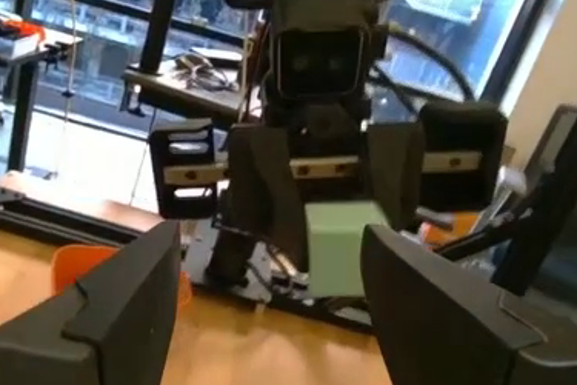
The side offset from the fingertips to the mint-green block works out to 0.033 m right.
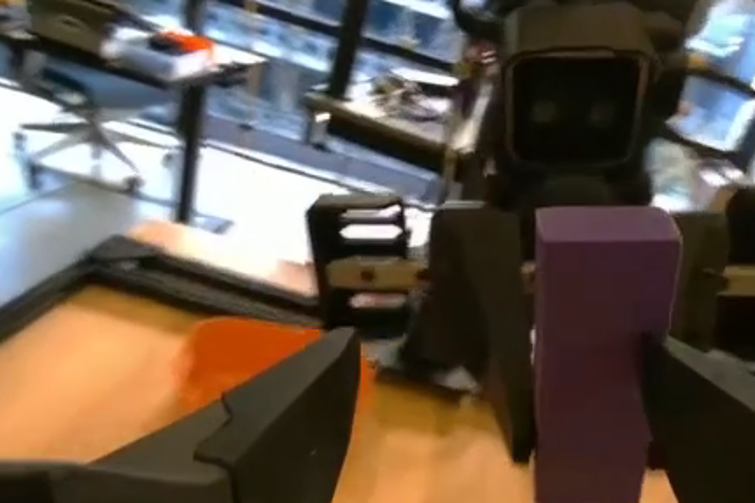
The side offset from the fingertips to the purple block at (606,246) works out to 0.019 m right.
